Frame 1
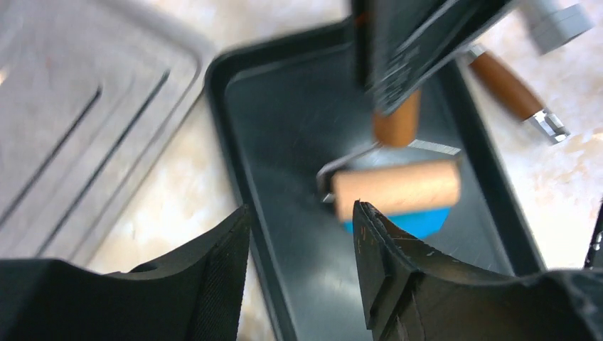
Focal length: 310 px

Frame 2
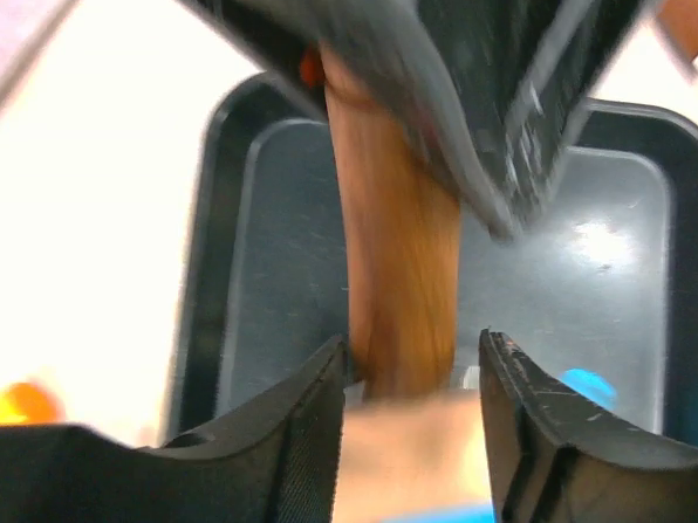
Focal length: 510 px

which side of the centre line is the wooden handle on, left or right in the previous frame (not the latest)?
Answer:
right
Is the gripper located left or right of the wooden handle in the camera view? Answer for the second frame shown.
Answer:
left
